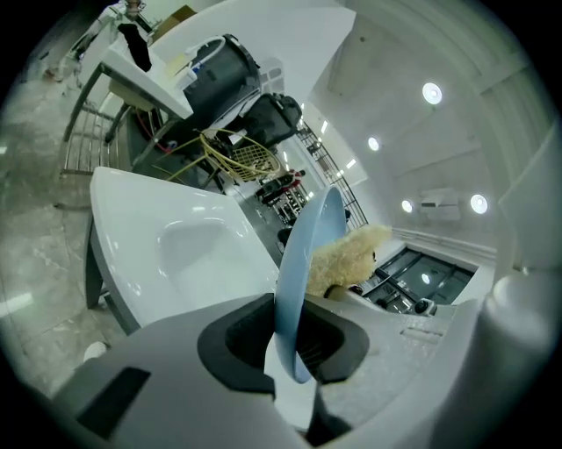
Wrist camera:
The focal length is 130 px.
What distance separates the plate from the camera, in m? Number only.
0.083
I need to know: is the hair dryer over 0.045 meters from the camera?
Not found.
